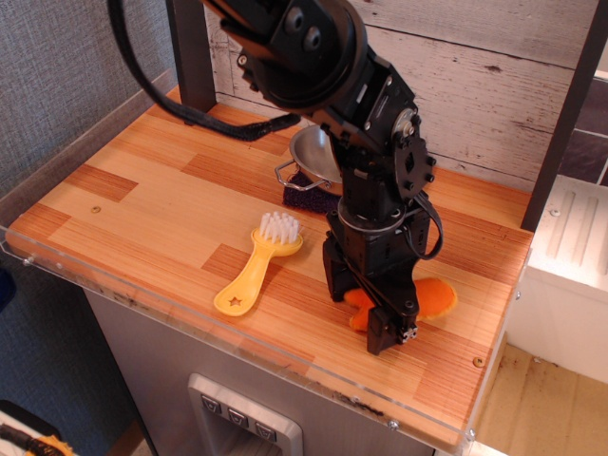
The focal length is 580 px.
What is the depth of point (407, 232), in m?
0.352
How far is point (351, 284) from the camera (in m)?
0.429
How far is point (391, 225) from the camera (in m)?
0.332
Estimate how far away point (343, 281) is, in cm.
42.3
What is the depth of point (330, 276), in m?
0.419
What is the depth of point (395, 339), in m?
0.394
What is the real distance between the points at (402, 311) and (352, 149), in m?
0.100
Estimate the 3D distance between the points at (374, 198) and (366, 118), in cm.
6.5
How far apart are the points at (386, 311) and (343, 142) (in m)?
0.117
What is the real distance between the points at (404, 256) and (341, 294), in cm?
8.1
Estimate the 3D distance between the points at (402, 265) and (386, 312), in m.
0.032
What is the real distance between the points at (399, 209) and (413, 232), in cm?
2.3
